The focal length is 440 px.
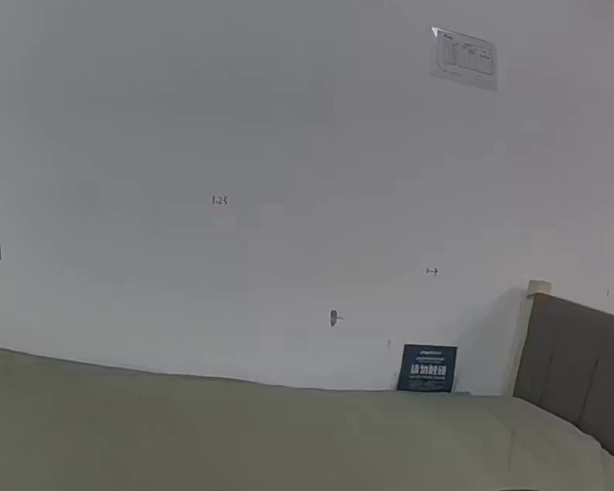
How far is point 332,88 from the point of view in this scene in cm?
114.0

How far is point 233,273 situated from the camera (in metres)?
1.129

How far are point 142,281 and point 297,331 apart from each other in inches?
17.28

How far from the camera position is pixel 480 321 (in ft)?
4.125

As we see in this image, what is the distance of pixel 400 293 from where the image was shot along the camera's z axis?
1.209m

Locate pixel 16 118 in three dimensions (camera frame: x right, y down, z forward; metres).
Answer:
(-0.789, -0.373, 1.001)

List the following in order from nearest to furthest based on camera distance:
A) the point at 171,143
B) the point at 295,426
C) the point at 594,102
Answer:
the point at 295,426 < the point at 171,143 < the point at 594,102

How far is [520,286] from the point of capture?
127.3 centimetres

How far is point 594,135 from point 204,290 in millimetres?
1373

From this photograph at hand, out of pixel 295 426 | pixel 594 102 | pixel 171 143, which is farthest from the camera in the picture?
pixel 594 102

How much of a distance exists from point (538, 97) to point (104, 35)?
1.303m

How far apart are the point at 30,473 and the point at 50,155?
843 millimetres

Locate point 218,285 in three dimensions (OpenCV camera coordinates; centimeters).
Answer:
(-23.1, 10.4, 112.5)

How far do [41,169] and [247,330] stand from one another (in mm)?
723

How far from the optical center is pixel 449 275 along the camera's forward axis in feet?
4.036

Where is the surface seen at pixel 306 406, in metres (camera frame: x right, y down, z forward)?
(0.005, 0.375, 0.983)

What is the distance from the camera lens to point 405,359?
1.220m

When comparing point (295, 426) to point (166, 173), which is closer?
point (295, 426)

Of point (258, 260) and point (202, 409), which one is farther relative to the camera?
point (258, 260)

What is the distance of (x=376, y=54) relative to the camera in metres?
1.154

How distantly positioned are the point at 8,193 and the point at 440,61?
128.3cm

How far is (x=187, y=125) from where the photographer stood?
1.085 meters
